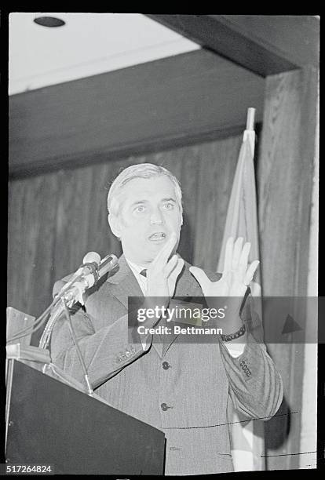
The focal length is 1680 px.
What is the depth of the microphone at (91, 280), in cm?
647.7
